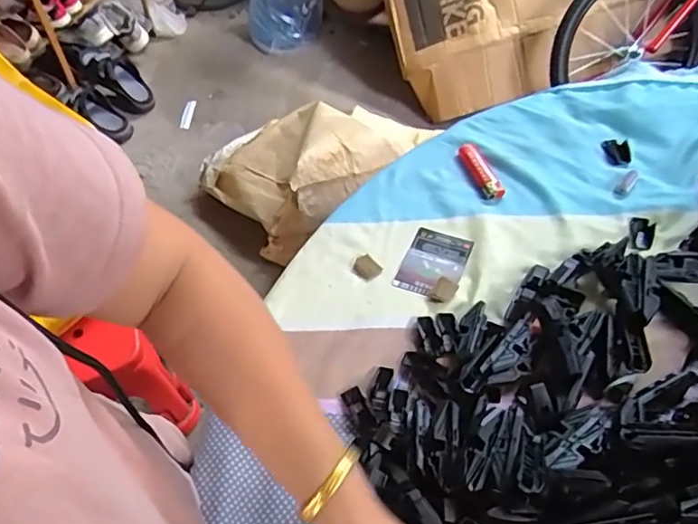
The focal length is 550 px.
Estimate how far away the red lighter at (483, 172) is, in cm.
62.2
